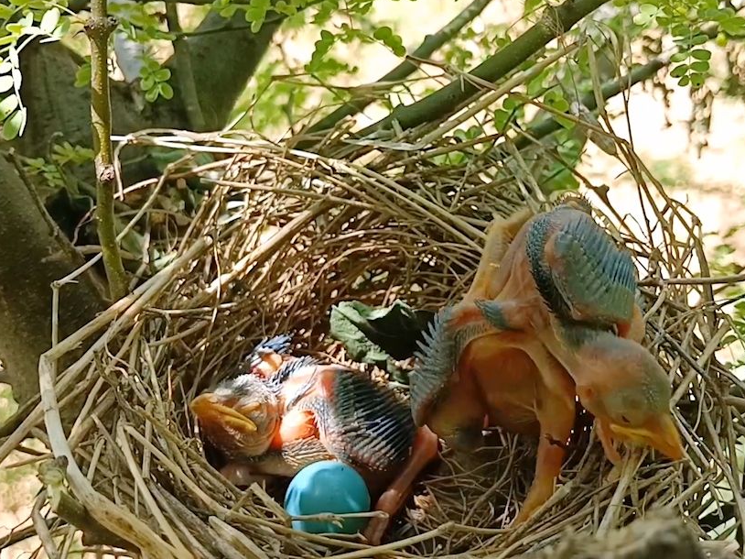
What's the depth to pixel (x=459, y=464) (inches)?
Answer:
17.4 in
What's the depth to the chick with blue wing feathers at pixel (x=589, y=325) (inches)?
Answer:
15.1 in
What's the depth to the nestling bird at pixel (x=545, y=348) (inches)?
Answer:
15.8 in
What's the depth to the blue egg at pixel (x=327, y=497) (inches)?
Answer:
16.4 in
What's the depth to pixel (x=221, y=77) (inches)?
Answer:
22.3 in
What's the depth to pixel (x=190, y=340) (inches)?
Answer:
18.3 in
